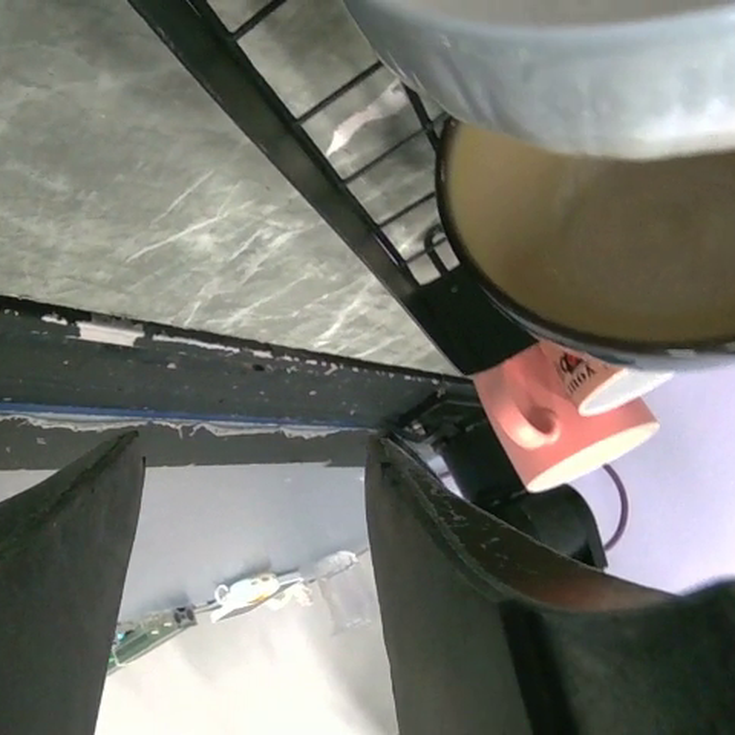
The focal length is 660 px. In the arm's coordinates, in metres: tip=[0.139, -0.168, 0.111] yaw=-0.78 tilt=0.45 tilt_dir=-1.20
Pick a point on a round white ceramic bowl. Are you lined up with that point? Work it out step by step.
Round white ceramic bowl: at (597, 77)
Spot straight below the gripper: (116, 140)
Offset right in the image ≈ 0.047 m
Offset up in the image ≈ 0.086 m
Image right, in the arm's axes = (cos(yaw), sin(yaw)) = (cos(-0.78), sin(-0.78)) = (0.711, -0.703)
Image up, in the arm's axes = (-sin(yaw), cos(yaw)) = (0.703, 0.711)
Move = offset right × image right + offset up × image up = 0.047 × (0.711, -0.703) + 0.086 × (0.703, 0.711) = (0.094, 0.028) m
Goal = tip + move = (0.139, -0.168) + (0.094, 0.028) = (0.233, -0.140) m
Length of the move = √(0.094² + 0.028²) = 0.098 m
Lined up (within 0.02 m)? 0.098 ≥ 0.02, so no
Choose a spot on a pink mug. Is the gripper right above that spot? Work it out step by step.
Pink mug: at (558, 443)
Spot straight below the gripper: (116, 140)
Offset right in the image ≈ 0.178 m
Offset up in the image ≈ -0.194 m
Image right, in the arm's axes = (cos(yaw), sin(yaw)) = (cos(-0.78), sin(-0.78)) = (0.711, -0.703)
Image up, in the arm's axes = (-sin(yaw), cos(yaw)) = (0.703, 0.711)
Move = offset right × image right + offset up × image up = 0.178 × (0.711, -0.703) + (-0.194) × (0.703, 0.711) = (-0.010, -0.263) m
Goal = tip + move = (0.139, -0.168) + (-0.010, -0.263) = (0.129, -0.431) m
Length of the move = √((-0.010)² + (-0.263)²) = 0.263 m
Lined up (within 0.02 m)? 0.263 ≥ 0.02, so no
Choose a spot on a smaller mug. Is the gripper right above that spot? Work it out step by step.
Smaller mug: at (602, 383)
Spot straight below the gripper: (116, 140)
Offset right in the image ≈ 0.181 m
Offset up in the image ≈ -0.136 m
Image right, in the arm's axes = (cos(yaw), sin(yaw)) = (cos(-0.78), sin(-0.78)) = (0.711, -0.703)
Image up, in the arm's axes = (-sin(yaw), cos(yaw)) = (0.703, 0.711)
Move = offset right × image right + offset up × image up = 0.181 × (0.711, -0.703) + (-0.136) × (0.703, 0.711) = (0.033, -0.224) m
Goal = tip + move = (0.139, -0.168) + (0.033, -0.224) = (0.172, -0.392) m
Length of the move = √(0.033² + (-0.224)²) = 0.226 m
Lined up (within 0.02 m)? 0.226 ≥ 0.02, so no
